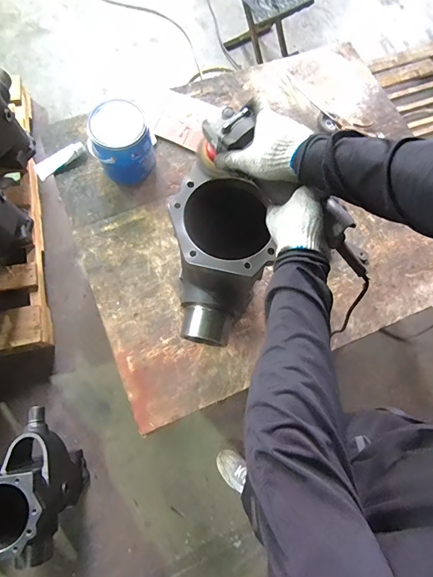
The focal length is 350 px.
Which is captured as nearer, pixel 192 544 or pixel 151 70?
pixel 192 544

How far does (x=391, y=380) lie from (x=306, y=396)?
4.309 ft

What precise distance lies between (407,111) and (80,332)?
179.1 centimetres

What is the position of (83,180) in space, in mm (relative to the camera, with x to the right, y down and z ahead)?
(-378, -308, 1007)

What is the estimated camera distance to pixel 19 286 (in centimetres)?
126.8

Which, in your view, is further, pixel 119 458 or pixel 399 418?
pixel 119 458

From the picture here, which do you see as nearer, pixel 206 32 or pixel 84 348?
pixel 84 348

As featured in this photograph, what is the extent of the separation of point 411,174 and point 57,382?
4.332 feet

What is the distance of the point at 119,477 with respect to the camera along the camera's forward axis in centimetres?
125.5

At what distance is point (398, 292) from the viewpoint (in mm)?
968

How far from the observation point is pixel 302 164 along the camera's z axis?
15.34 inches

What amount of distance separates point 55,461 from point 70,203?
754mm

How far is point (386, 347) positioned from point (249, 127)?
50.21 inches

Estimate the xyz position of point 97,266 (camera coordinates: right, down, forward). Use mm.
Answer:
(-316, -59, 935)

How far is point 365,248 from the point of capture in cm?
99.5

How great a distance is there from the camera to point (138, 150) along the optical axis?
91.9 cm

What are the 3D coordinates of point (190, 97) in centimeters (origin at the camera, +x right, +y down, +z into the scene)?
(-8.0, -59.4, 110.1)

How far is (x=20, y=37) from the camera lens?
5.737 feet

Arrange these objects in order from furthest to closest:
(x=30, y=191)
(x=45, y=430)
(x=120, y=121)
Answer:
(x=30, y=191)
(x=45, y=430)
(x=120, y=121)

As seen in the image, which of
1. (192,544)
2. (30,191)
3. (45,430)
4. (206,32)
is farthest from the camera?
(206,32)

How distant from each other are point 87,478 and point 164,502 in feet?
0.928

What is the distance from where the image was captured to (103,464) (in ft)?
4.129

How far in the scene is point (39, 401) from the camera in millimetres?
1262
